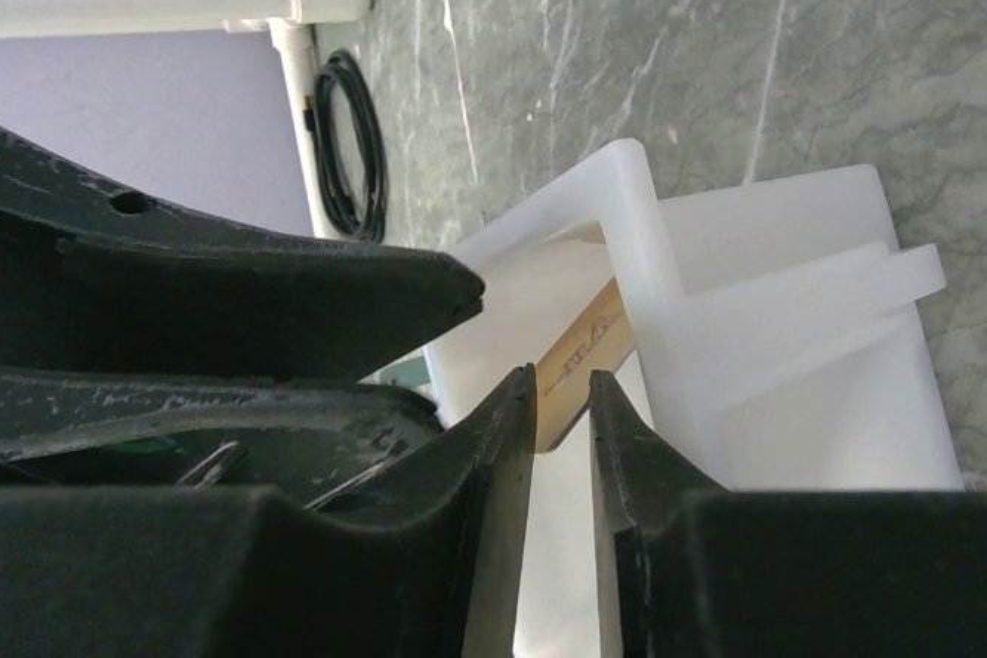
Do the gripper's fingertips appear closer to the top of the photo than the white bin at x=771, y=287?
No.
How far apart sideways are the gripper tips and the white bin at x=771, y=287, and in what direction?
Compared with the fingertips, the white bin at x=771, y=287 sits off to the side by 39 mm to the right.
